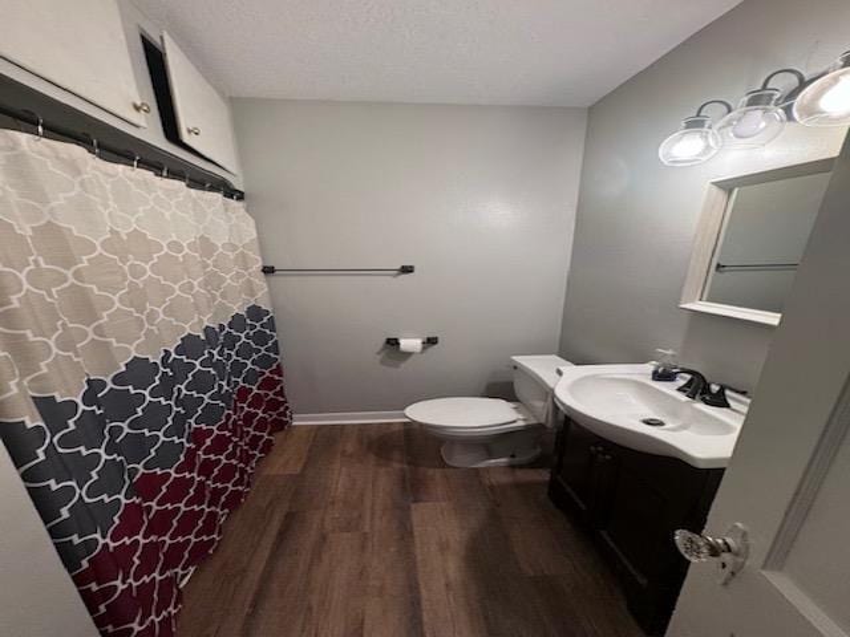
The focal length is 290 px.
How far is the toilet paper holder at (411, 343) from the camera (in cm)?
210.2
